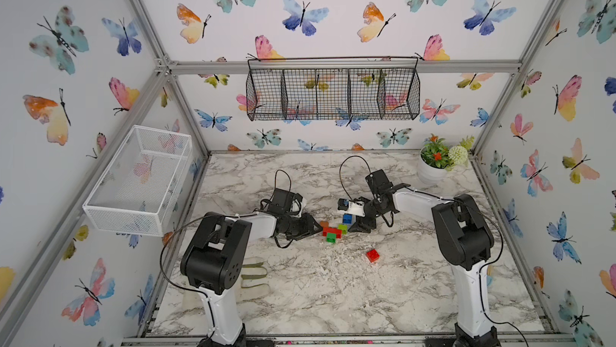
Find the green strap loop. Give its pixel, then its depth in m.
(251, 276), 0.890 m
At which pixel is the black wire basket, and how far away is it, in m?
(290, 88), 1.002 m
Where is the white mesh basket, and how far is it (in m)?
(143, 180), 0.880 m
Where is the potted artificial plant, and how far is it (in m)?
(437, 157), 1.003 m
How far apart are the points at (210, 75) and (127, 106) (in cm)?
29.3
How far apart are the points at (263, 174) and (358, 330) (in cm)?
67.2
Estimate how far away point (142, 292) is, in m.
0.866
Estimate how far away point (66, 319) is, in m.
0.622
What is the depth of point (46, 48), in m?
0.593
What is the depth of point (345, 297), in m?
0.854
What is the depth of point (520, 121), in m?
0.990
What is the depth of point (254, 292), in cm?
85.3
